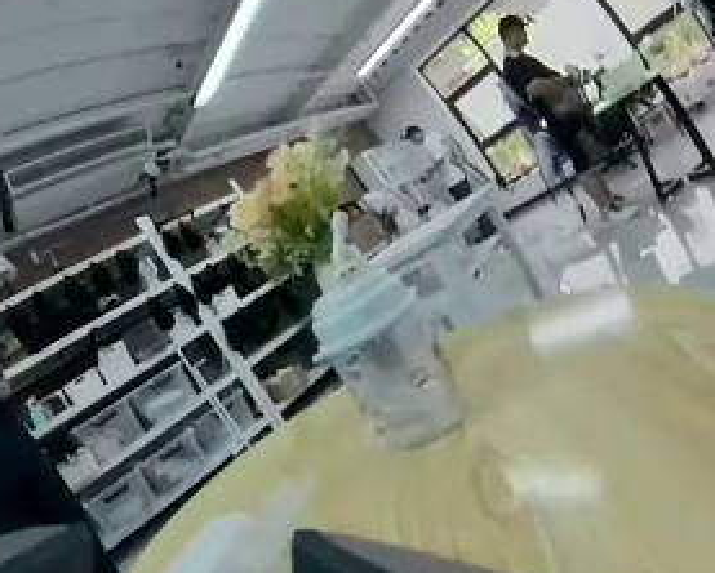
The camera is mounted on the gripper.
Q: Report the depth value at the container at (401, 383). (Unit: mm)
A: Around 331 mm.
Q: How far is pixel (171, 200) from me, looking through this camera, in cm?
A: Around 357.0 cm.
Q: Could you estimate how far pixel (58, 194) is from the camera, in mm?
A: Around 2409 mm.
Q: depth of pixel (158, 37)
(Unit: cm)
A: Around 237.5 cm.
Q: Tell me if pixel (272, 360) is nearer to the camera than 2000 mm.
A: No.
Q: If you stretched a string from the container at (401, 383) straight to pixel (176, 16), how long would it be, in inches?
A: Around 122.3 in.
